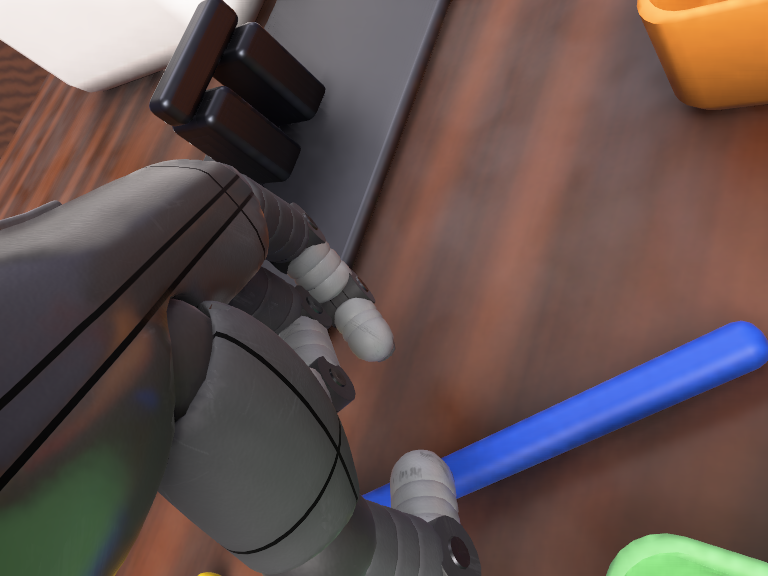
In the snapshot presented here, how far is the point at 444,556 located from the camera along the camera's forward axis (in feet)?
0.356

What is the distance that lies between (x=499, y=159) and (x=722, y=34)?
0.074 metres

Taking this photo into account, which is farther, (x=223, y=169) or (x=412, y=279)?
(x=412, y=279)

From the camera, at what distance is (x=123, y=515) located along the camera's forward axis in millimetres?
63

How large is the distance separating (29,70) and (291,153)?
1.534 m

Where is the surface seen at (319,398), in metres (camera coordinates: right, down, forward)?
(-0.009, 0.015, 0.086)

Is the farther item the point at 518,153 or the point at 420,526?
the point at 518,153

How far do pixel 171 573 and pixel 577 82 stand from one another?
0.205 m

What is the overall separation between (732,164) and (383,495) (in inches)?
4.59

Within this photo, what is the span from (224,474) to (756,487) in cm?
10.0

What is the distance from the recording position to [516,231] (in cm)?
17.7

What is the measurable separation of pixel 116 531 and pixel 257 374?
23 mm

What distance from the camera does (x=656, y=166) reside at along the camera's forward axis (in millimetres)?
158

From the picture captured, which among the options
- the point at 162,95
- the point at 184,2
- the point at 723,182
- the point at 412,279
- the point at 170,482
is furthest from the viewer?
the point at 184,2

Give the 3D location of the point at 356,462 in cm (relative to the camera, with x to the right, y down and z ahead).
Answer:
(-0.8, 5.0, 17.7)

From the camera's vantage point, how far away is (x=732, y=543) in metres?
0.115

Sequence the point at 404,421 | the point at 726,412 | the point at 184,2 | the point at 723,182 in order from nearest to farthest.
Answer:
the point at 726,412
the point at 723,182
the point at 404,421
the point at 184,2

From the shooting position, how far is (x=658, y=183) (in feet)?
0.510

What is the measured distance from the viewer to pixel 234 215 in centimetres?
10.1

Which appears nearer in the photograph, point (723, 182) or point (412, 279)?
point (723, 182)

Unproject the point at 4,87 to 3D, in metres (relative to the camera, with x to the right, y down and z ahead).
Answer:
(-0.884, -0.467, 1.434)

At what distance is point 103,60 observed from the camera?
0.397m

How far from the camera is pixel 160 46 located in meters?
0.357
